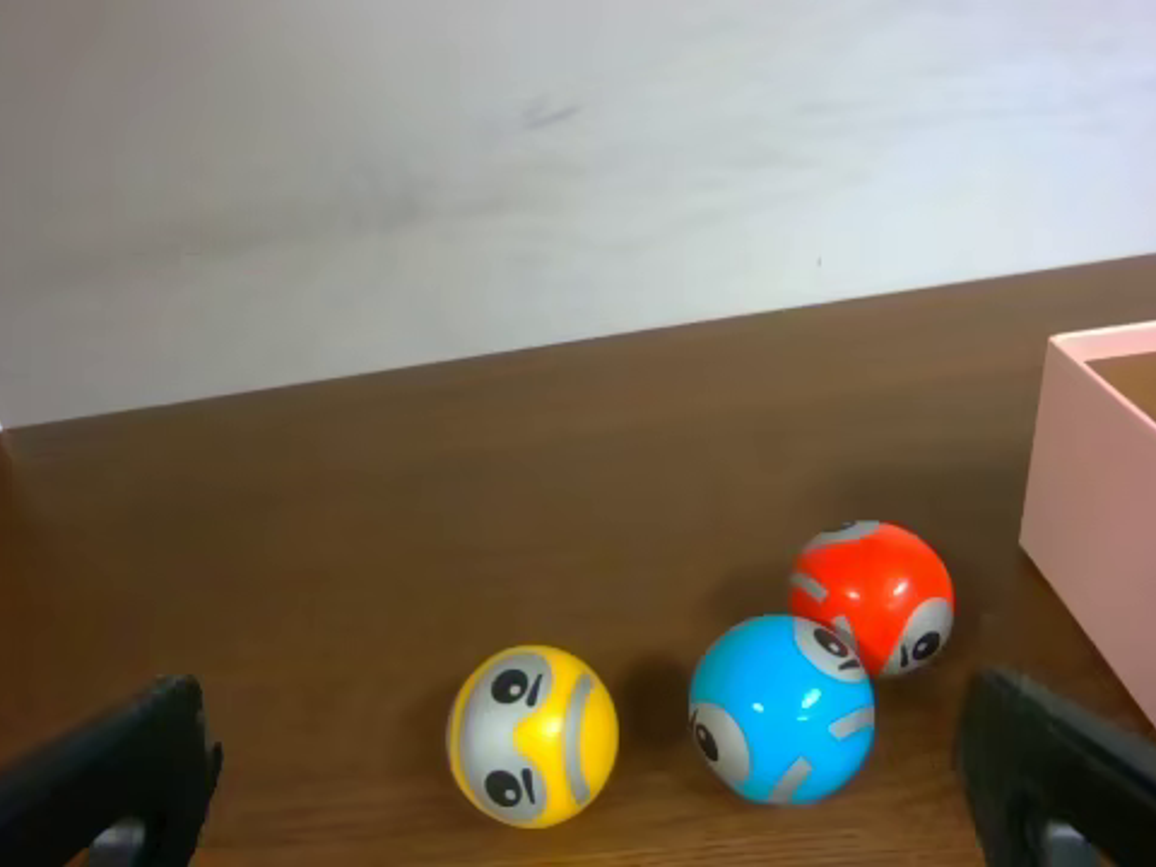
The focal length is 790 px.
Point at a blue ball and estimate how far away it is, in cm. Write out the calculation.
Pixel: (779, 711)
Edges: (781, 615), (781, 803)
Apparent span = 803 - 615 = 188 px
True span ≈ 5.7 cm
Depth = focal length × true span / apparent span = 790 × 5.7 / 188 = 24.0 cm
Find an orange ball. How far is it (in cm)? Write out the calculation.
Pixel: (870, 581)
Edges: (810, 540), (943, 644)
Apparent span = √((943 - 810)² + (644 - 540)²) = 169 px
True span ≈ 5.8 cm
Depth = focal length × true span / apparent span = 790 × 5.8 / 169 = 27.1 cm
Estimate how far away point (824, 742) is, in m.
0.235
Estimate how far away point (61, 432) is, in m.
0.659
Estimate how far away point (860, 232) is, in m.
0.589
